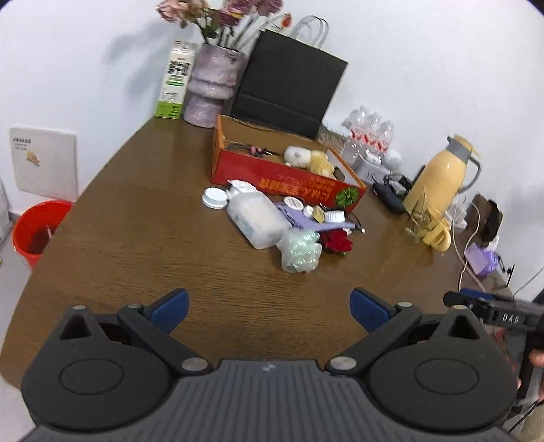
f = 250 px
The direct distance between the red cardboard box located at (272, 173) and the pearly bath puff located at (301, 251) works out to 18 centimeters.
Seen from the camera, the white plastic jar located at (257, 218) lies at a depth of 36 centimeters.
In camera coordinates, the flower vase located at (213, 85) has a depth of 58 centimeters.
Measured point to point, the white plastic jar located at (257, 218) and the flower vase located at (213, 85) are 44 centimeters apart.
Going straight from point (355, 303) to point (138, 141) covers 54 centimeters.
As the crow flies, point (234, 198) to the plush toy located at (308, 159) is 32 centimeters.
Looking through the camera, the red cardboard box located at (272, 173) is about 45 centimeters away.
